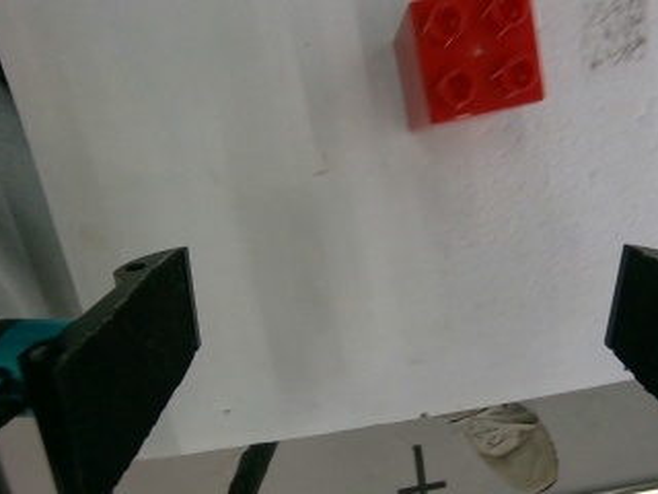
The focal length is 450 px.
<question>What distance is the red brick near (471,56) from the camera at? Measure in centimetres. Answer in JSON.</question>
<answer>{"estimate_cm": 11.5}</answer>
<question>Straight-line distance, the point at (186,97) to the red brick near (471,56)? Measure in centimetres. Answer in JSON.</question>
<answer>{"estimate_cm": 9.7}</answer>
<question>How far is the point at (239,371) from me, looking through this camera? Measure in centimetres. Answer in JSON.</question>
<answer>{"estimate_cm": 17.9}</answer>
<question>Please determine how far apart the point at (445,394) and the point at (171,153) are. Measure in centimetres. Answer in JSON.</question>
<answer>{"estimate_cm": 14.1}</answer>
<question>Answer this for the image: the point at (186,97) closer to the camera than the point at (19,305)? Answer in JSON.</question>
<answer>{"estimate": true}</answer>
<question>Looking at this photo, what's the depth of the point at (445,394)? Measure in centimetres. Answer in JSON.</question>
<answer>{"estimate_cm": 18.1}</answer>
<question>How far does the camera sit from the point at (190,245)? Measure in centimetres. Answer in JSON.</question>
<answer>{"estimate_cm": 16.8}</answer>
